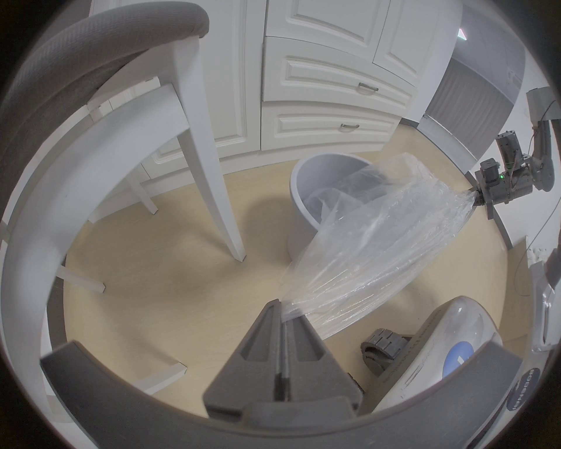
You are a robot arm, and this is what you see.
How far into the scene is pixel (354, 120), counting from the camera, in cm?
53.6

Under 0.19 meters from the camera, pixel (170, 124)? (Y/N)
Y.

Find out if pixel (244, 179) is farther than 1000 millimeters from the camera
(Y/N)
N.

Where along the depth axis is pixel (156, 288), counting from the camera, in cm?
32.4

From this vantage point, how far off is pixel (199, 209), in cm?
46.8

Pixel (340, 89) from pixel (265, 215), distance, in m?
0.506

